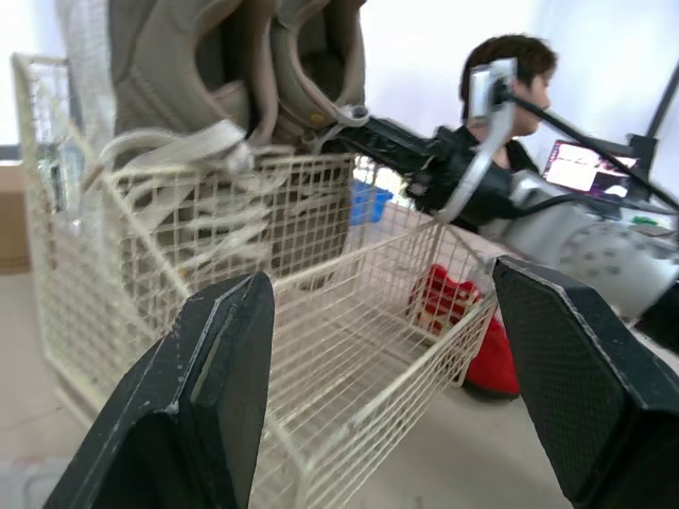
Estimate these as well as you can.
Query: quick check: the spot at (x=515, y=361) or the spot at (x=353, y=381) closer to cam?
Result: The spot at (x=515, y=361) is closer to the camera.
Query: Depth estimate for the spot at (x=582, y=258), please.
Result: Roughly 26.3cm from the viewpoint.
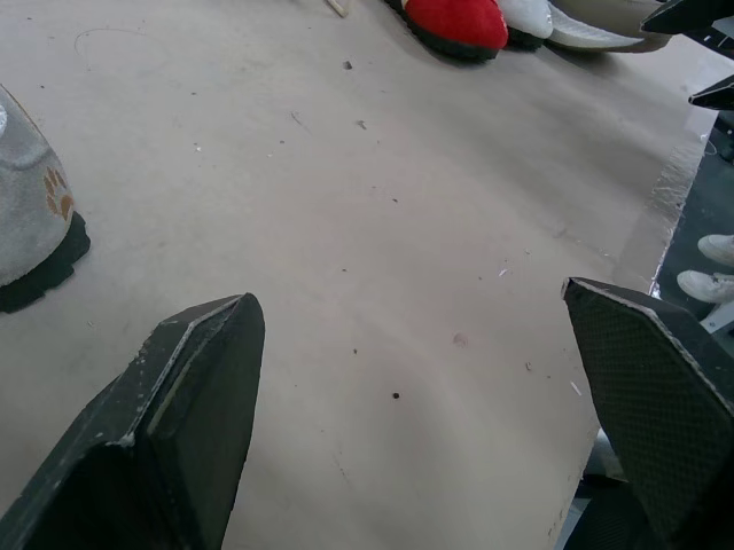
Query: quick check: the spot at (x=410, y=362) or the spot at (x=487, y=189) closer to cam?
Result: The spot at (x=410, y=362) is closer to the camera.
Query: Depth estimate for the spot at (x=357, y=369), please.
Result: Roughly 14.1cm from the viewpoint.
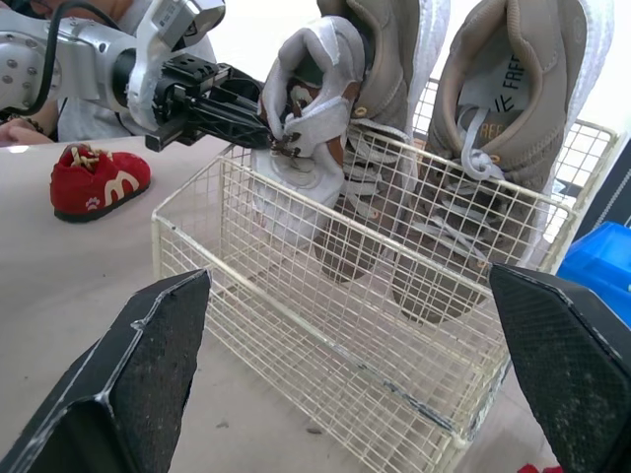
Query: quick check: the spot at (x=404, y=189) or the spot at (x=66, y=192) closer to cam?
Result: The spot at (x=404, y=189) is closer to the camera.
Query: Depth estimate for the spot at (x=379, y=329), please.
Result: Roughly 35.7cm from the viewpoint.
